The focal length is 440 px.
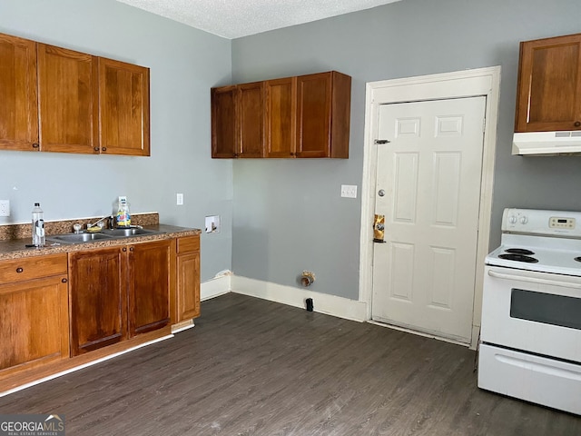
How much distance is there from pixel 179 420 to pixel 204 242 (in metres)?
2.39

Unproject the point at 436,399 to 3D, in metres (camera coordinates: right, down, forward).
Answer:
(0.89, 1.11, 2.68)

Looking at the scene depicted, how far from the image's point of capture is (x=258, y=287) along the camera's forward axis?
15.5ft

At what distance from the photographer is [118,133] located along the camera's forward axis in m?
3.37

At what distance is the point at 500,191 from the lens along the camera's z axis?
3225 millimetres

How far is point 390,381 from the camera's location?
289 centimetres

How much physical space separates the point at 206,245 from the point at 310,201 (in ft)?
4.07

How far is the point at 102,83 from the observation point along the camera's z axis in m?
3.23

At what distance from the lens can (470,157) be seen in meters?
3.37

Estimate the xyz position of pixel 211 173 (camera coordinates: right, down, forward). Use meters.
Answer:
(-0.85, -0.47, 4.66)

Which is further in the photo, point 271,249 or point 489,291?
point 271,249

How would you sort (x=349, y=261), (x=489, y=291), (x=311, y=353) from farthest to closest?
(x=349, y=261) > (x=311, y=353) > (x=489, y=291)

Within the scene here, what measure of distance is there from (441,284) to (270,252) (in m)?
1.79

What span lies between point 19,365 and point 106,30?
2.62m

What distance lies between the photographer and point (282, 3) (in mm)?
3672

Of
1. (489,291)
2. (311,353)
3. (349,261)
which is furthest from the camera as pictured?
(349,261)

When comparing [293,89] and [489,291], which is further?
[293,89]

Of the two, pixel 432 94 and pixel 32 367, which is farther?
pixel 432 94

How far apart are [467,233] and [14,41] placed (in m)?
3.44

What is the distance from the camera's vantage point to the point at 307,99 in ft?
12.6

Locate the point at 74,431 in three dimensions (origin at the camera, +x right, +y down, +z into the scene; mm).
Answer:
(-1133, 1119, 2299)

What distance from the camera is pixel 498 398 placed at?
2.69 m

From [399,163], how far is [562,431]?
219 centimetres
